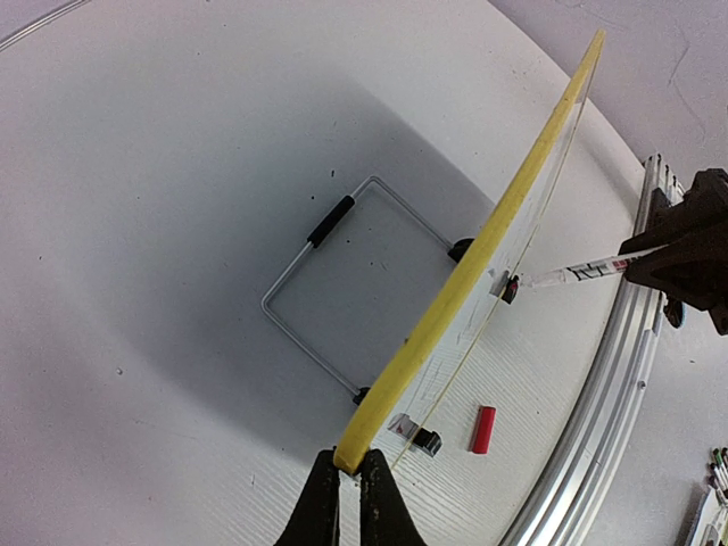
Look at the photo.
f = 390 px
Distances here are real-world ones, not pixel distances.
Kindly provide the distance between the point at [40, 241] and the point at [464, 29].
0.600 m
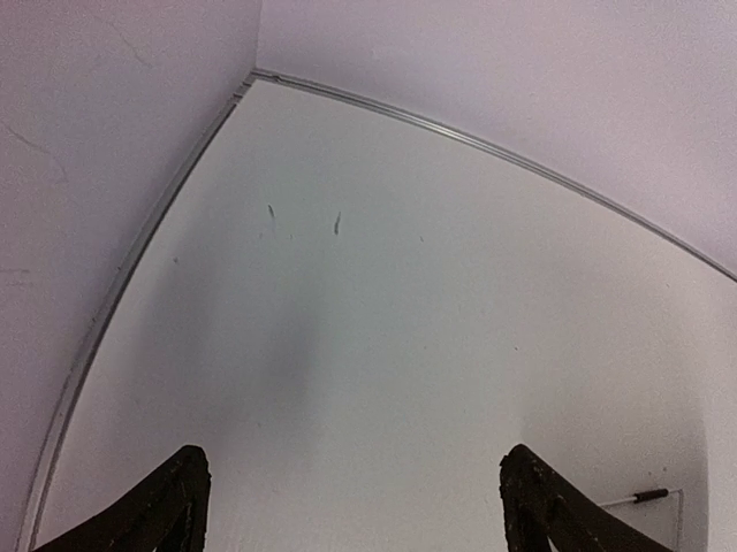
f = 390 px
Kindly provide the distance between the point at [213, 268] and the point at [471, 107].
0.390 m
